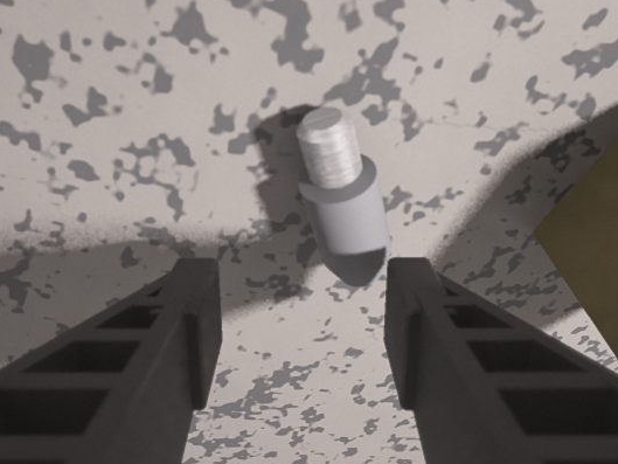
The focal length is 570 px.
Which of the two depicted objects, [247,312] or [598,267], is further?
[247,312]

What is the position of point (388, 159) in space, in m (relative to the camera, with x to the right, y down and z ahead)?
(0.017, -0.016, 0.123)

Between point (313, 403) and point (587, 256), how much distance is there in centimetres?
9.5

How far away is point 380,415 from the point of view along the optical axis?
0.638 ft

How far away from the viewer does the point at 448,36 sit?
0.106m

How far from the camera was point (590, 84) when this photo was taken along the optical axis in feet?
0.388

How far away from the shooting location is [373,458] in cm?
21.5

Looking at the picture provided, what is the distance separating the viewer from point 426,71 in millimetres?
110

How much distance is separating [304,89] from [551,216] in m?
0.072

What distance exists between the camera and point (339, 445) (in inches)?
8.04

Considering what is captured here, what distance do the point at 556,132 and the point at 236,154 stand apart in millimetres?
70

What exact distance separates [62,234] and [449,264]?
0.094 metres

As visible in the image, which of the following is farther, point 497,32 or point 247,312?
point 247,312

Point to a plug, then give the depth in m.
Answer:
(342, 198), 0.109 m

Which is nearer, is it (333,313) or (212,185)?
(212,185)

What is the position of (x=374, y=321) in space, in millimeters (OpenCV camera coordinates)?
(18, 25, 160)

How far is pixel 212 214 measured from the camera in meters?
0.126

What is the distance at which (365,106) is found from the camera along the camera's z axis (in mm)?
113
